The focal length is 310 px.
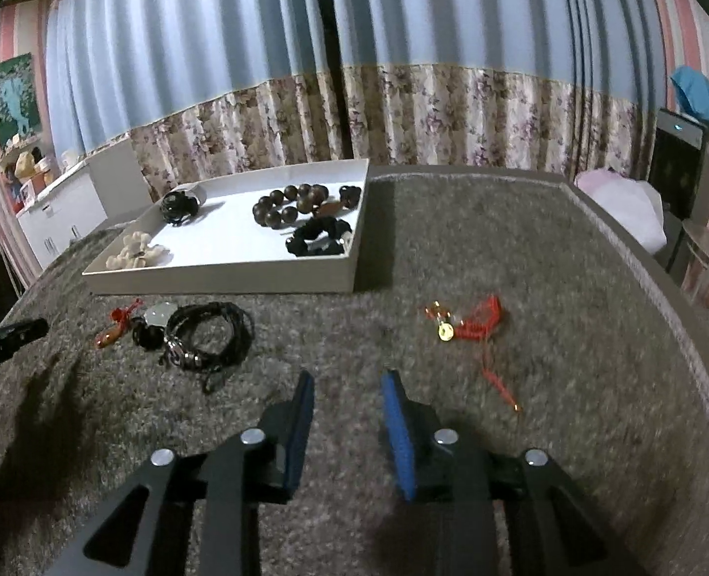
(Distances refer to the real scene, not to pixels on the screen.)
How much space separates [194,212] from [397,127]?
4.024 ft

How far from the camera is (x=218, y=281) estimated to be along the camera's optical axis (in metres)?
0.24

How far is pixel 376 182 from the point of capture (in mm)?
413

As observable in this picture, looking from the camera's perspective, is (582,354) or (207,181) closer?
(582,354)

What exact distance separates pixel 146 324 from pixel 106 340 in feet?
0.17

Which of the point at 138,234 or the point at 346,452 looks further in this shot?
the point at 138,234

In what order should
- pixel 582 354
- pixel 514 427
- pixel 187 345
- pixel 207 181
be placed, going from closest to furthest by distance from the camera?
pixel 514 427 → pixel 582 354 → pixel 187 345 → pixel 207 181

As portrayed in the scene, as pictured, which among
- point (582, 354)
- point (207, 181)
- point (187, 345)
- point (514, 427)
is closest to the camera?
point (514, 427)

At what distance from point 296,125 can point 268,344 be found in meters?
1.44

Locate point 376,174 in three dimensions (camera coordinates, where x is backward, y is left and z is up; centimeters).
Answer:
(-43.4, -3.2, 17.0)

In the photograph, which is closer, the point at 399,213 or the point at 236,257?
the point at 236,257

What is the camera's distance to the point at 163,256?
0.32m

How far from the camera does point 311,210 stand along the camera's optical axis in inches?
12.91

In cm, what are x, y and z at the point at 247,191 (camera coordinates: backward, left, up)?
(-43.5, 16.3, 15.0)

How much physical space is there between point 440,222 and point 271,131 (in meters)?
1.36

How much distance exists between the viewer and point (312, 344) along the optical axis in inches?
7.78

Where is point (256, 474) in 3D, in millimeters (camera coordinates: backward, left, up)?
(-64, 25, -47)

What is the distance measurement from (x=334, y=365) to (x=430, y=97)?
55.69 inches

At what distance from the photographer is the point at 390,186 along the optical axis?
0.39m

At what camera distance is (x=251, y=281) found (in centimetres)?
23.6

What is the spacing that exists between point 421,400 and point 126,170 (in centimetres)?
155.0

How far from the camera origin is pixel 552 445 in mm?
122

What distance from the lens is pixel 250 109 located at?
129.7 centimetres
